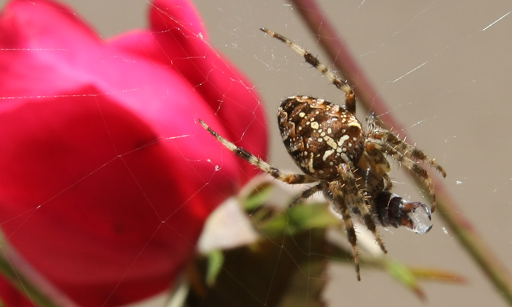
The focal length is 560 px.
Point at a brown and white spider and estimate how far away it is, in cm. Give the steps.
Location: (344, 159)
Endpoints: (262, 30), (426, 231)
Size in the image = sqrt((426 - 262)**2 + (231 - 30)**2) = 259 px
Real size ~ 3.0 cm
Depth = focal length * real size / size in the image = 560 * 3.0 / 259 = 6.5 cm
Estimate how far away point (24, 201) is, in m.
0.043
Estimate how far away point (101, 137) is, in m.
0.044
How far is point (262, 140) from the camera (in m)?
0.058
